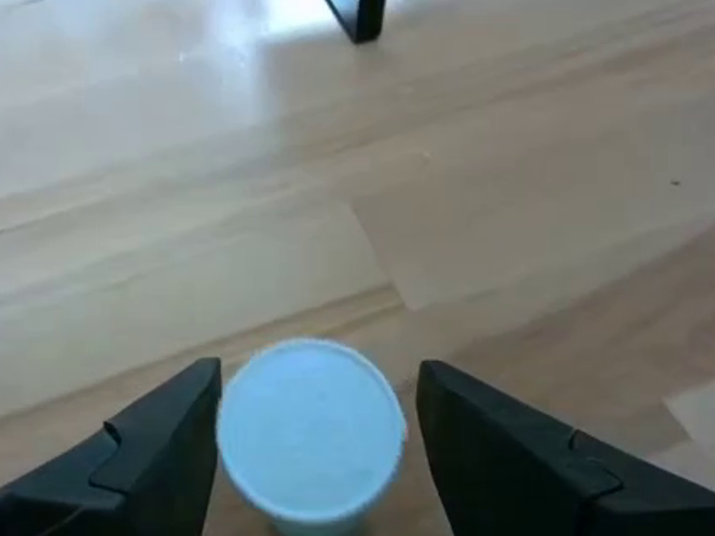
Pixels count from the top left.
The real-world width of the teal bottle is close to 2.5 centimeters.
